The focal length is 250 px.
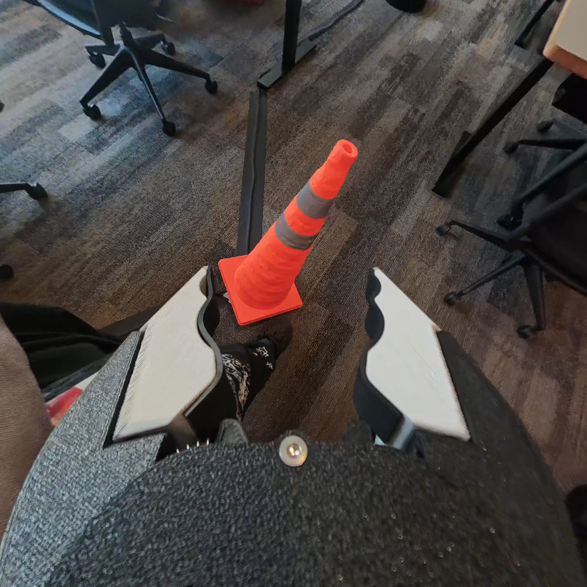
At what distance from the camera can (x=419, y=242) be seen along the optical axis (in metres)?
1.278

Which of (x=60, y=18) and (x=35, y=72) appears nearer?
(x=60, y=18)

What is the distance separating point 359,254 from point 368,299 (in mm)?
1143

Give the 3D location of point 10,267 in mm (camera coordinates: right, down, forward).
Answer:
(-1152, -108, 1003)

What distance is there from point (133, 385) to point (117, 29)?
2.386 metres

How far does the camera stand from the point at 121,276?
3.435ft

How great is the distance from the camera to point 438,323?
1155mm

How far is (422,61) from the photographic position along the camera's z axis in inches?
69.06

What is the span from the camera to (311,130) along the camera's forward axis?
56.09 inches

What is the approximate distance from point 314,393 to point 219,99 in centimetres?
165.3

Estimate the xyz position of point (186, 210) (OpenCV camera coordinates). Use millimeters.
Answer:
(-510, -395, 1176)

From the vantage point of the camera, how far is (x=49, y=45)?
1388 millimetres

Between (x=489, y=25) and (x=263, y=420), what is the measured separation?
3.358 m

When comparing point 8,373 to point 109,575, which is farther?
point 8,373

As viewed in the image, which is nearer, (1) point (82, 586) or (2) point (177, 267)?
(1) point (82, 586)

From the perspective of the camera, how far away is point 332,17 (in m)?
1.784

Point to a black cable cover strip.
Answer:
(252, 165)

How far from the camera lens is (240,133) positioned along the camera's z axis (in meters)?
1.356
